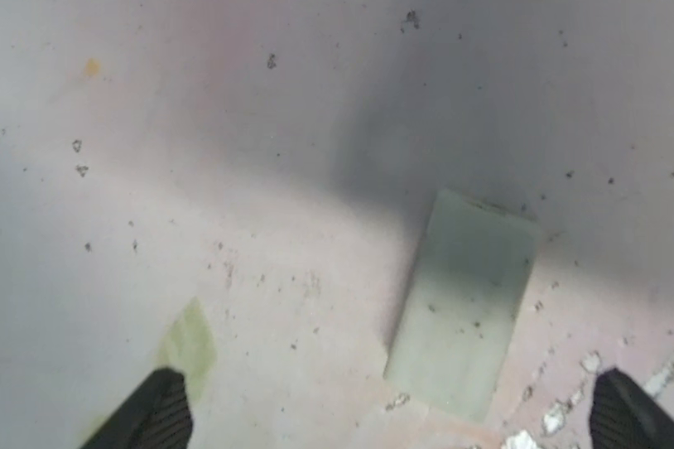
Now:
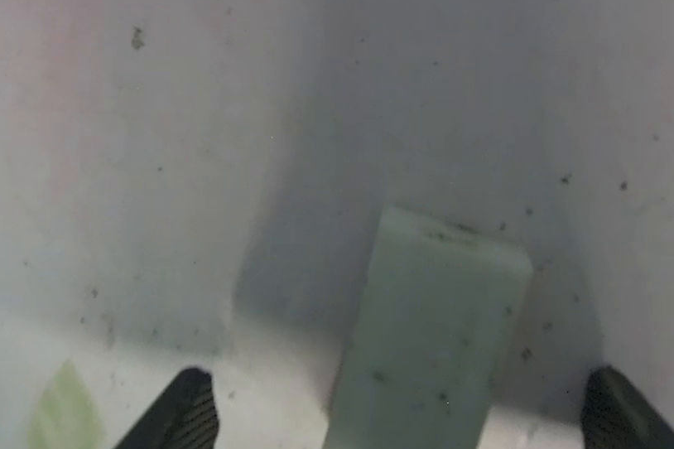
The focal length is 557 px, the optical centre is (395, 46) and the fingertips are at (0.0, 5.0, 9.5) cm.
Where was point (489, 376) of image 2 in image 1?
[511, 310]
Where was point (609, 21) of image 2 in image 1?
[601, 64]
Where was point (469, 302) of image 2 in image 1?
[498, 254]
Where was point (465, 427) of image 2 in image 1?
[493, 348]
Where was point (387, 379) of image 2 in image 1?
[438, 310]
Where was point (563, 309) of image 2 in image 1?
[567, 272]
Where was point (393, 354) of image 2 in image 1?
[443, 292]
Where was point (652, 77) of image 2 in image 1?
[630, 104]
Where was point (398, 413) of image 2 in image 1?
[444, 336]
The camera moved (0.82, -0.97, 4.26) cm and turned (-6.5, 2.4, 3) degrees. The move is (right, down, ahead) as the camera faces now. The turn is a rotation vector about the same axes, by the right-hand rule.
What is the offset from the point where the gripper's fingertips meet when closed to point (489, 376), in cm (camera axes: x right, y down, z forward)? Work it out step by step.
In image 1: (511, 310)
Lens distortion: small
With the camera's turn undone = (511, 310) rotated by (6.5, -2.4, -3) degrees = (494, 229)
Shift in y = 229 - 376 = -147 px
Pixels from centre = 229 - 46 = 183 px
Depth = (focal length * move down - pixels from centre * move ahead) / shift = (557 * (-0.97) - 183 * 4.26) / (-147) = (-540.29 - 779.58) / (-147) = -1319.87 / (-147) = 9.0 cm
Right of the camera ≈ 1.5 cm
Down from the camera ≈ 5.0 cm
Offset = (right, down, depth) - fingertips = (1.5, 5.0, 9.0) - (0.0, 5.0, 9.5) = (1.5, 0.0, -0.5) cm
If I closed now, would that point be between the fingertips? yes
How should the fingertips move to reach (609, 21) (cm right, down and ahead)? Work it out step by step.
In image 1: (601, 64)
Lens distortion: small
With the camera's turn undone = (601, 64) rotated by (6.5, -2.4, -3) degrees = (575, -9)
Shift in x = 575 - 609 = -34 px
Pixels from centre = 575 - 395 = 180 px
Depth = (focal length * move right - pixels from centre * move ahead) / shift = (557 * 0.82 - 180 * 4.26) / (-34) = (456.74 - 766.8) / (-34) = -310.06 / (-34) = 9.1 cm
Right of the camera = (x - centre x) * depth / focal length = (609 - 395) * 9.1 / 557 = 3.5 cm
Down from the camera = (y - centre y) * depth / focal length = (21 - 46) * 9.1 / 557 = -0.4 cm
Offset = (right, down, depth) - fingertips = (3.5, -0.4, 9.1) - (0.0, 5.0, 9.5) = (3.5, -5.4, -0.4) cm
If I closed now, would that point be between the fingertips? no
